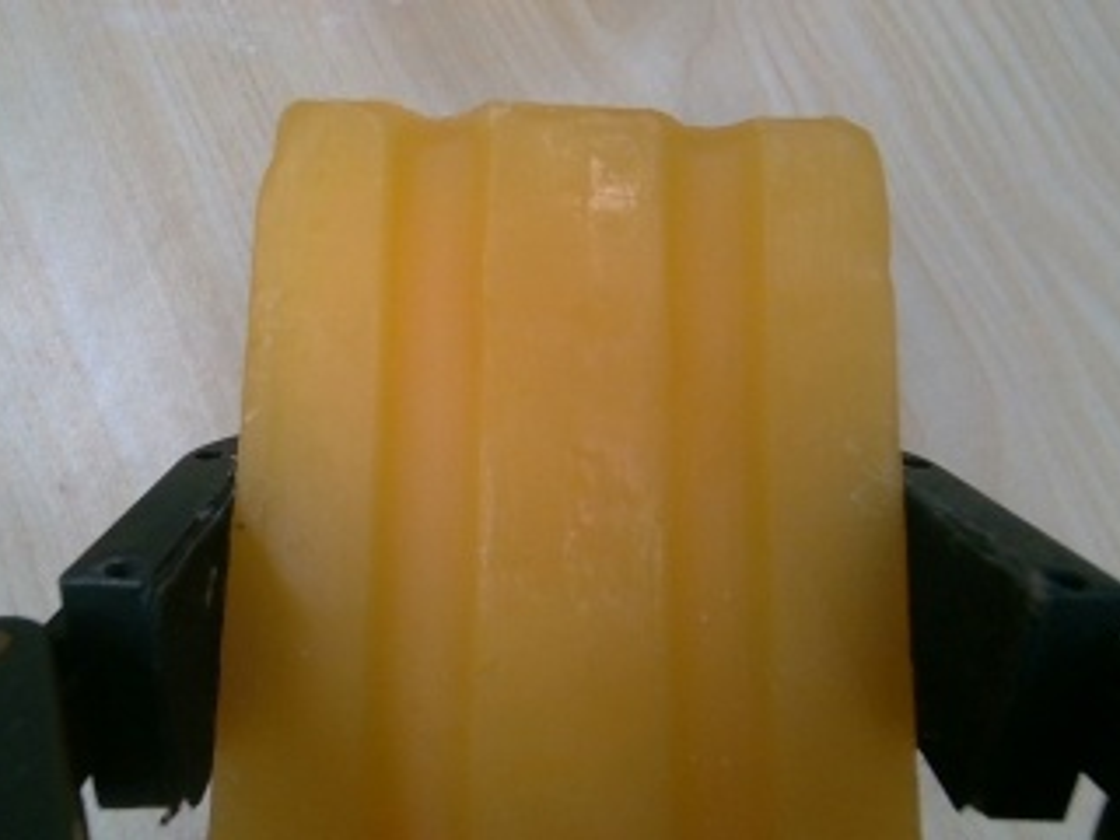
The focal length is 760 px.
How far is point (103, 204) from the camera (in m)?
0.150
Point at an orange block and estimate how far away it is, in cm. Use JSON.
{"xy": [568, 491], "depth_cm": 7.4}
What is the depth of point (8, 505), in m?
0.141
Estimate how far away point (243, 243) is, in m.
0.150
